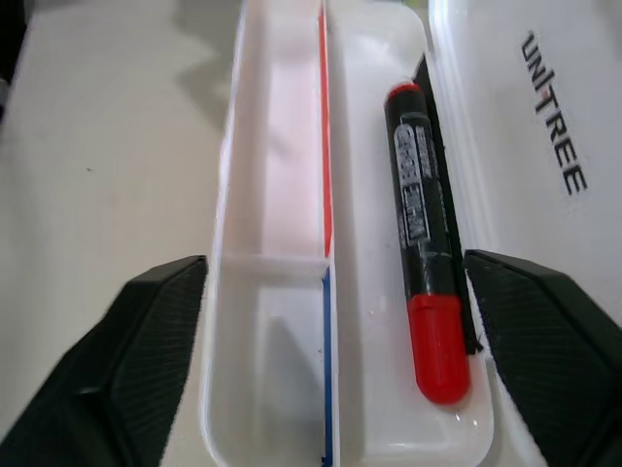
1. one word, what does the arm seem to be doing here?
Grasping
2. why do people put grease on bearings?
Grease cuts friction and wear between the moving parts.
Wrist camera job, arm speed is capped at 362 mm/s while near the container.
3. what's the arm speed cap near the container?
362 mm/s
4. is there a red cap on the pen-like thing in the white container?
yes, it has one
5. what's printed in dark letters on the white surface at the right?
the word UNITREE
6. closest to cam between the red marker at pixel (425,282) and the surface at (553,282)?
The surface at (553,282).
